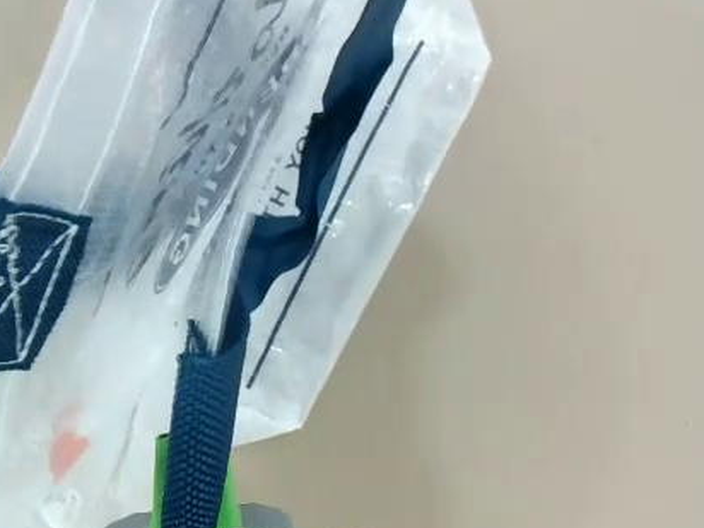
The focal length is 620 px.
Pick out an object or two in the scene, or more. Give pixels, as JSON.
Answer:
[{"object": "navy strap handle", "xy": [248, 286]}]

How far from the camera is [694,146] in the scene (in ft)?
1.098

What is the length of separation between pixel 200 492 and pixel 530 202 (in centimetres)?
28.2

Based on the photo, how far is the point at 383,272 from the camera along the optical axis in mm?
349

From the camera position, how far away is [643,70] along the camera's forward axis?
334mm

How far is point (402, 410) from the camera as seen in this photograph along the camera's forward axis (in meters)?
0.354

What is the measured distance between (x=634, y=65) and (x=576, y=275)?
13.1 centimetres

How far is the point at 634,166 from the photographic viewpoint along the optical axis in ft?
1.108

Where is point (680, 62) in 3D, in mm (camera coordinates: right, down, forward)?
(202, -126, 332)

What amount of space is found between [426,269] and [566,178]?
9.7 cm

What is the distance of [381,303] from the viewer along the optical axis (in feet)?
1.149

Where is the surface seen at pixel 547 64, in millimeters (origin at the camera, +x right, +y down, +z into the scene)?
(114, -116, 337)

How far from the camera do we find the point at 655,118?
1.100 ft

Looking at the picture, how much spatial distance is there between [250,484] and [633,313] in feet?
0.832

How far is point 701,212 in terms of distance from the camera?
1.106 feet
